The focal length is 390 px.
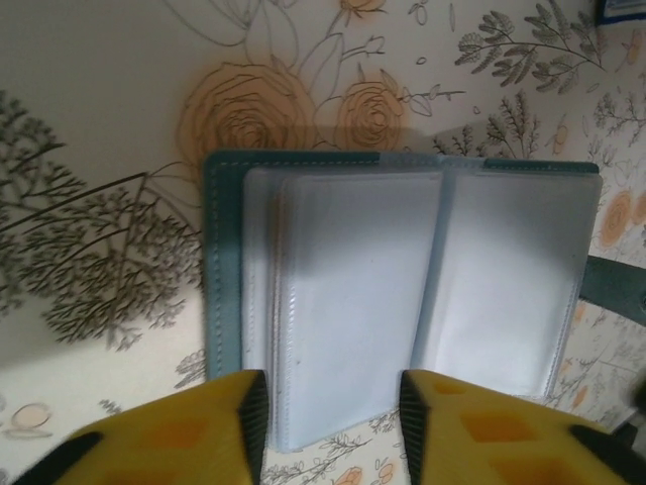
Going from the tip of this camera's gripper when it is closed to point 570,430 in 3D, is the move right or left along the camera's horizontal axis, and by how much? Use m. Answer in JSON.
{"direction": "right", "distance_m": 0.036}

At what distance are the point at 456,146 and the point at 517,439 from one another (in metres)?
0.115

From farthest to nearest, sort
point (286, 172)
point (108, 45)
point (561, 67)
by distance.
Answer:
point (561, 67) > point (286, 172) > point (108, 45)

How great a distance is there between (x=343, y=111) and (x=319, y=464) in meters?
0.142

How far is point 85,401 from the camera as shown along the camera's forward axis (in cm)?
10.5

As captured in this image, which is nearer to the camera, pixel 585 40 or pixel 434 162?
pixel 434 162

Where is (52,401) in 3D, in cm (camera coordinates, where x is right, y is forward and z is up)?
(-7.0, 10.0, -4.1)

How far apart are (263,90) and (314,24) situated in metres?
0.023

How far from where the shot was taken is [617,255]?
27.8cm

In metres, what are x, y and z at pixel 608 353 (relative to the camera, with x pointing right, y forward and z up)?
(0.241, 0.333, -0.094)

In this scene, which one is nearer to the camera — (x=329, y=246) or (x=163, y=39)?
(x=163, y=39)

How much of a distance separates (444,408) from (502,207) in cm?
9.7

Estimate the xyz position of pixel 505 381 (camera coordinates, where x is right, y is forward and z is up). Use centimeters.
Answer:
(7.8, 17.1, -6.0)

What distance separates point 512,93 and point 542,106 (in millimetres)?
25

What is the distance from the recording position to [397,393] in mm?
157

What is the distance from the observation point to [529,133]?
177mm

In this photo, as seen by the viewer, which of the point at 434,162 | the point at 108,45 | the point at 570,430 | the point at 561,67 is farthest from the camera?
the point at 561,67

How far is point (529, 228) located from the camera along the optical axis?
14.8 cm

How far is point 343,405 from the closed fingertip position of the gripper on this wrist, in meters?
0.054

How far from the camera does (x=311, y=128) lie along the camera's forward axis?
4.60 inches

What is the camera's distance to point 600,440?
59 millimetres

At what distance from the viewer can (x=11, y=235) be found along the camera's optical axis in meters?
0.085

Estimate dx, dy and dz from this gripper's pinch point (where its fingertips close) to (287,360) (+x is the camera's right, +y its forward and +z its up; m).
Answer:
(-0.014, 0.027, -0.002)

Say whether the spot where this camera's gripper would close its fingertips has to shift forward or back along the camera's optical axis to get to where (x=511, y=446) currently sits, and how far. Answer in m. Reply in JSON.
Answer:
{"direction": "back", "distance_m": 0.035}

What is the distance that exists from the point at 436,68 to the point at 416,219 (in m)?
0.053

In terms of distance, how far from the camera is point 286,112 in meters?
0.111
